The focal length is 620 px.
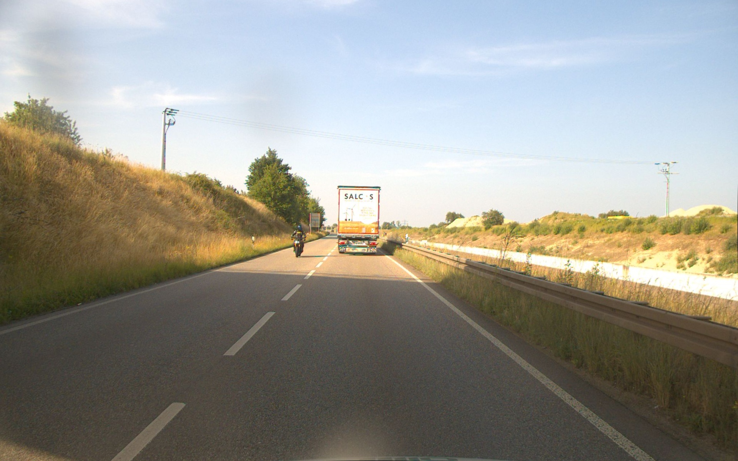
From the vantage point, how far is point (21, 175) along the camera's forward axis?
23143 millimetres

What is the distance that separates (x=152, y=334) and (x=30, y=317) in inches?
118

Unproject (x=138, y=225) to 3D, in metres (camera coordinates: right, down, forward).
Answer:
(-11.47, -0.07, 30.12)

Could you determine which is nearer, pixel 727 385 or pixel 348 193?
pixel 727 385

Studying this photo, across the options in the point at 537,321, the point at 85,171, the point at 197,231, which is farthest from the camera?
the point at 197,231

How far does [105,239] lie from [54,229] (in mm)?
1673

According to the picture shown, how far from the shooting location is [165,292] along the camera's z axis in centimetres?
1527

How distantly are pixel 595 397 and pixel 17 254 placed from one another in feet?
52.2

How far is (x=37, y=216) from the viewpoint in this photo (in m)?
20.2

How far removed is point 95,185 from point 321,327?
2403cm

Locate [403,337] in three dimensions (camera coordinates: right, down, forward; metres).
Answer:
(0.42, 1.55, 9.11)

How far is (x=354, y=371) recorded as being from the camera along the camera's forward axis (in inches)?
271

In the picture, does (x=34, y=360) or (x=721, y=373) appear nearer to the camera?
(x=721, y=373)

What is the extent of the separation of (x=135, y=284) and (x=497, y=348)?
10.8 metres

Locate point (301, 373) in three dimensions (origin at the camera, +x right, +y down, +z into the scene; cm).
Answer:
(-79, 151, 671)

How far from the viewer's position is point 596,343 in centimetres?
708

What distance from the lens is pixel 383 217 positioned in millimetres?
37041

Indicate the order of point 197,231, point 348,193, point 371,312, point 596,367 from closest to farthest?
point 596,367 < point 371,312 < point 348,193 < point 197,231

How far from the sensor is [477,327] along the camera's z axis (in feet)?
33.4

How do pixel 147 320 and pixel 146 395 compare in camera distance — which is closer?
pixel 146 395

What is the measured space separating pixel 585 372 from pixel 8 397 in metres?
5.87

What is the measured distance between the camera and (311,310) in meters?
12.0

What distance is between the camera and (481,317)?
37.2 feet
